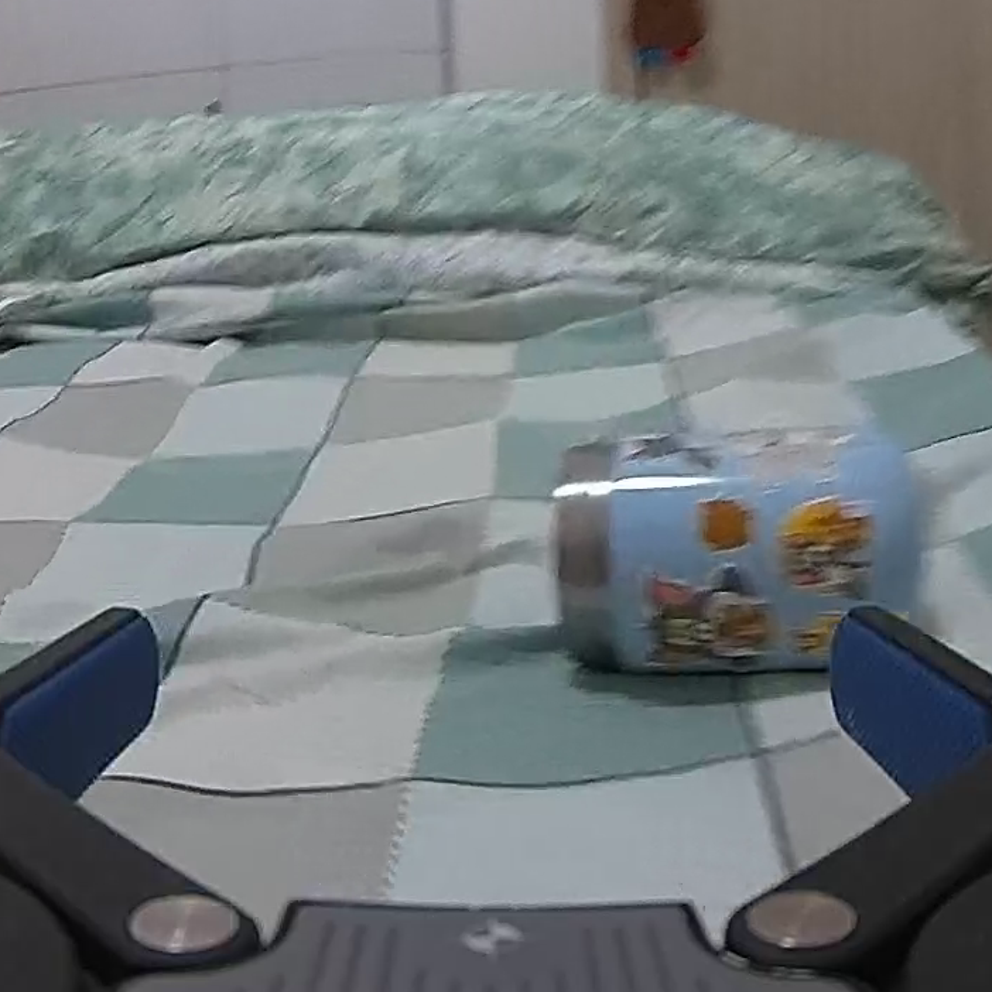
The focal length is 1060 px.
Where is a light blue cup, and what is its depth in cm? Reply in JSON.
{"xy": [735, 548], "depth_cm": 30.8}
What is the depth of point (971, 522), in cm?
38.8
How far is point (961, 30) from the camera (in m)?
1.930
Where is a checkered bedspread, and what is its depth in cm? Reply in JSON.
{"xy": [250, 486], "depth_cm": 51.3}
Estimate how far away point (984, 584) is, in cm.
34.1
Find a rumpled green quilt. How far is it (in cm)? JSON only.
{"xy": [250, 207], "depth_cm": 83.4}
